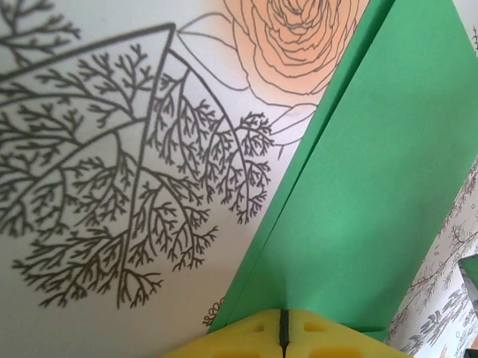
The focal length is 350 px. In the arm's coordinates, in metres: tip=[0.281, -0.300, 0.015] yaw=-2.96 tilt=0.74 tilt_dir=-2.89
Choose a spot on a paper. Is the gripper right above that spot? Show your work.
Paper: pixel (380, 190)
Spot straight below the gripper: (278, 321)
Gap right in the image ≈ 0.043 m
Gap up in the image ≈ 0.028 m
Image right, in the arm's axes = (cos(yaw), sin(yaw)) = (cos(-2.96), sin(-2.96)) = (-0.984, -0.181)
Image up, in the arm's axes = (-sin(yaw), cos(yaw)) = (0.181, -0.984)
Move = gap right × image right + gap up × image up = 0.043 × (-0.984, -0.181) + 0.028 × (0.181, -0.984) = (-0.037, -0.035) m
New position = tip + move = (0.281, -0.300) + (-0.037, -0.035) = (0.244, -0.335) m
Distance to move = √((-0.037)² + (-0.035)²) = 0.051 m
Lined up (within 0.02 m)? 0.051 ≥ 0.02, so no
